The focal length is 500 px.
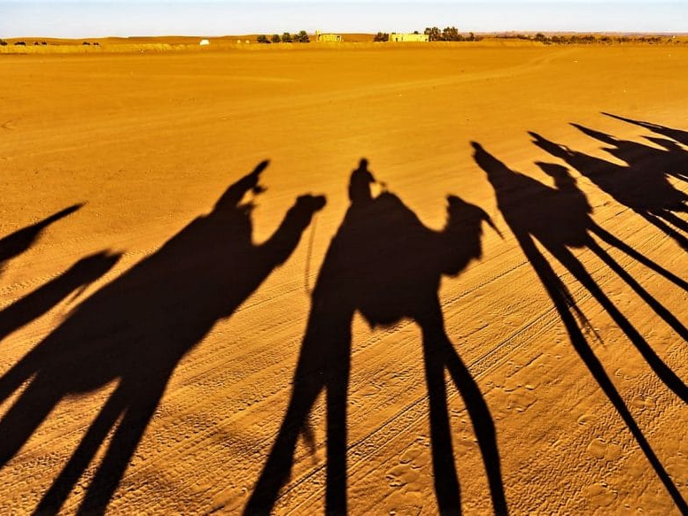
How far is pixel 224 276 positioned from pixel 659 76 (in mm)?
32263

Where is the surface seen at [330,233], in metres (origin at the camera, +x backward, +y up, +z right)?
(-6.57, 0.33, -0.17)

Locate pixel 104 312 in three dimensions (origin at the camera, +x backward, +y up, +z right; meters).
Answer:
(-4.64, -0.51, -2.23)

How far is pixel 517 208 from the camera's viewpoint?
743cm

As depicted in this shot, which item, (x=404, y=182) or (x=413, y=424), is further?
(x=404, y=182)

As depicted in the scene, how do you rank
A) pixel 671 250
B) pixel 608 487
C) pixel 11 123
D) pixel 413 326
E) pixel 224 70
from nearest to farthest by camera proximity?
pixel 608 487, pixel 413 326, pixel 671 250, pixel 11 123, pixel 224 70

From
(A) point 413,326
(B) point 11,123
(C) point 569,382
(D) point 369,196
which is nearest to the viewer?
(C) point 569,382

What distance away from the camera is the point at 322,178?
9.15m

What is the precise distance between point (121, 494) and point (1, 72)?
98.8 feet

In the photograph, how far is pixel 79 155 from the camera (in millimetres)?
10564

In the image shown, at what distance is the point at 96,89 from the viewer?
2055 cm

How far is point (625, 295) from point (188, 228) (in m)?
5.30

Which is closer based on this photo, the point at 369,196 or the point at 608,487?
the point at 608,487

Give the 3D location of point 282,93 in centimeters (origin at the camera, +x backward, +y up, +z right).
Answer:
(-2103, 697, -262)

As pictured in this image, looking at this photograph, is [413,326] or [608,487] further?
[413,326]

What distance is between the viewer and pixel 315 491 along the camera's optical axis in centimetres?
289

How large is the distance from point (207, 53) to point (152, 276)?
41598mm

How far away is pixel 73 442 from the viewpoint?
3.21 meters

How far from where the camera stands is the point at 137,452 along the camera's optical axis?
10.3 feet

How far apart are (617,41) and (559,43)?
48.4 ft

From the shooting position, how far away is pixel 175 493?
9.57ft

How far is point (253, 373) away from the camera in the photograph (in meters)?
3.88

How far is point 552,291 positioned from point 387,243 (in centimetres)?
204
